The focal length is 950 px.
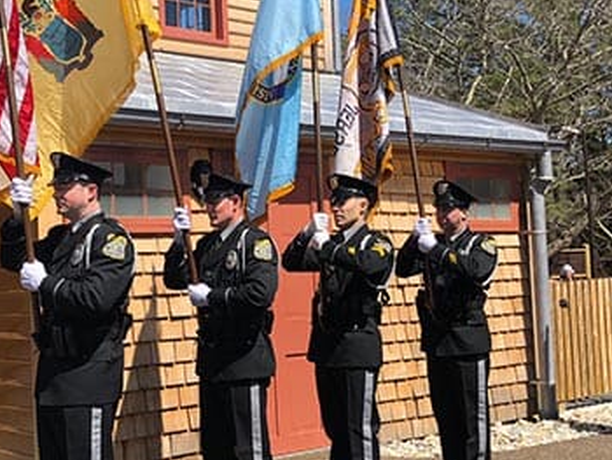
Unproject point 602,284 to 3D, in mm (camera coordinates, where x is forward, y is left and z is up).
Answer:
(10384, -3108, -574)

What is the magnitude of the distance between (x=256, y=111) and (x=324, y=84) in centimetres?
406

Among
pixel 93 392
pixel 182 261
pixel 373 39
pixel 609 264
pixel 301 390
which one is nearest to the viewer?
pixel 93 392

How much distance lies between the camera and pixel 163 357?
677 cm

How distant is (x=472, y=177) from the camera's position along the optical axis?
9.10 meters

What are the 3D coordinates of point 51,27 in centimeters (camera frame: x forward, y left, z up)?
(517, 142, 114)

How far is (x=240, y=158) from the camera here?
610 cm

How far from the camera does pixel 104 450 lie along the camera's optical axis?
4419mm

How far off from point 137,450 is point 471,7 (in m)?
21.4

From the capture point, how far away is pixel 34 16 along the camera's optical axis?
5.15 meters

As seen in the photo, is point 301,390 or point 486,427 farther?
point 301,390

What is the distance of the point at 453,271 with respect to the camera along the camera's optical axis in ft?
20.3

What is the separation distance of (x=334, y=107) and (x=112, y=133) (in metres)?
2.60

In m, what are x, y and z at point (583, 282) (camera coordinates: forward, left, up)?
(10.26, -2.88, -0.55)

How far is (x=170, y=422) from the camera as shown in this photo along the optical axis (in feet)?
22.2

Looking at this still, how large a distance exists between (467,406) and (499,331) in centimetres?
311

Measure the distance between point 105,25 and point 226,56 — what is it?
486 centimetres

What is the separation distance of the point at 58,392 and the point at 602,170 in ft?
71.2

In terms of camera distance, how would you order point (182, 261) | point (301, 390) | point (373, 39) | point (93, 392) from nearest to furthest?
point (93, 392) → point (182, 261) → point (373, 39) → point (301, 390)

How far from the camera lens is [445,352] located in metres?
6.33

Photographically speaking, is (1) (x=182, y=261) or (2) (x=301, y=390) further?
(2) (x=301, y=390)

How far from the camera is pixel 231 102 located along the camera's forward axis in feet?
24.6

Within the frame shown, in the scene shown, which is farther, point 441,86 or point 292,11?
point 441,86
